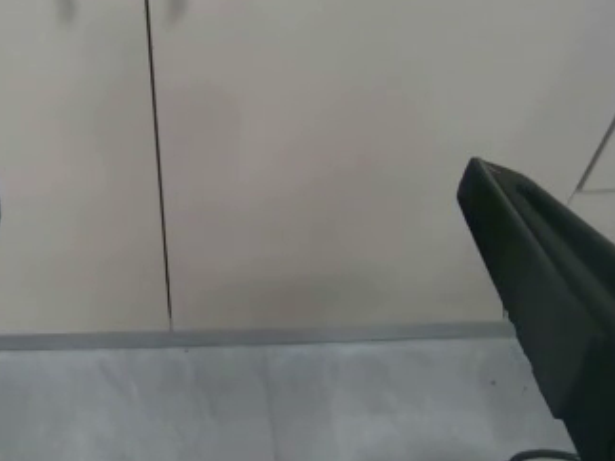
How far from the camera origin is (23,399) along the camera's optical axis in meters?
0.756

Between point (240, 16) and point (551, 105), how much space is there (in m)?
0.284

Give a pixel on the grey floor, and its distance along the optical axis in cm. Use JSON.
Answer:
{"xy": [208, 431], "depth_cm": 77.0}

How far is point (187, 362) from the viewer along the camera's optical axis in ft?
2.722

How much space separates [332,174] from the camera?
58.5 cm

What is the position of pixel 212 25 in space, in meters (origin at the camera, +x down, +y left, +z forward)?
(-0.151, 0.071, 0.451)

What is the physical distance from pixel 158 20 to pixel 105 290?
0.334 meters

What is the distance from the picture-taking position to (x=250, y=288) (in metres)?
0.696

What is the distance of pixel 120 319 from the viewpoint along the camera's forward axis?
0.704 metres

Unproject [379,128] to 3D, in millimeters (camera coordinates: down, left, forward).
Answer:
(-88, -58, 554)

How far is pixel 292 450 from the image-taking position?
77.1 cm

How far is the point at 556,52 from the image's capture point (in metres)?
0.530

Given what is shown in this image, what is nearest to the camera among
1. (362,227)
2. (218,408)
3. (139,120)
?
(139,120)

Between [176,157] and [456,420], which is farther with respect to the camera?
[456,420]

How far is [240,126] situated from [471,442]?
1.687 ft

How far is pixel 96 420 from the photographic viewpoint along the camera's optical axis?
2.473ft

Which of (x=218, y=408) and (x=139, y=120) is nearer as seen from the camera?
(x=139, y=120)

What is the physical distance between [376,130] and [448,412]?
1.436 ft
